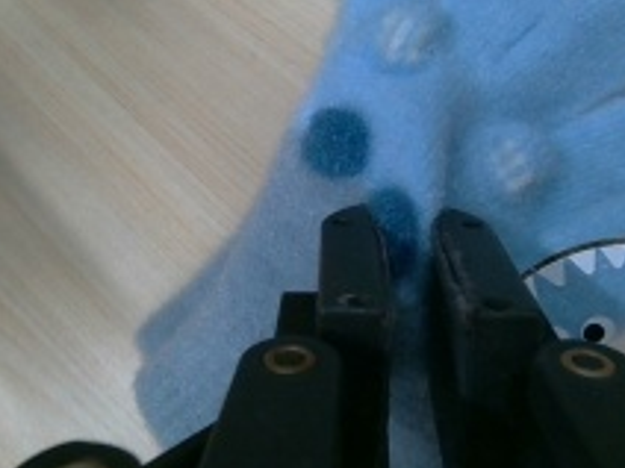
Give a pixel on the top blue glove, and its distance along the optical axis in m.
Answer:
(479, 133), 0.094 m

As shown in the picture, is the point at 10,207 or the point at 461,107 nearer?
the point at 461,107

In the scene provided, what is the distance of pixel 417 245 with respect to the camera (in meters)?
0.088

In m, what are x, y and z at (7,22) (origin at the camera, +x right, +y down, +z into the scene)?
(-0.098, -0.068, 0.206)

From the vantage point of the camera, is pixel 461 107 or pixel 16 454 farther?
pixel 16 454

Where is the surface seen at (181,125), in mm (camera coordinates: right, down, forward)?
(-37, -31, 183)

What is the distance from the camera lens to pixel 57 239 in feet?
0.600

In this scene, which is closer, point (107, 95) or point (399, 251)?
point (399, 251)

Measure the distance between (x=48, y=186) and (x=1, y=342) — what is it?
0.045 metres

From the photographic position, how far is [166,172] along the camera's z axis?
0.591 feet

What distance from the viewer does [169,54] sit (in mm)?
189

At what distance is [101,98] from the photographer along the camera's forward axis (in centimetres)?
19.1

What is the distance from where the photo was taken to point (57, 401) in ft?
0.562

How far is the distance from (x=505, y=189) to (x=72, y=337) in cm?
12.7

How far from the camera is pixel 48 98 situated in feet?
0.640

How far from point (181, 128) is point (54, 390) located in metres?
0.078

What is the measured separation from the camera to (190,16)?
19.0 cm

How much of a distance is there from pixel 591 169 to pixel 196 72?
122 millimetres
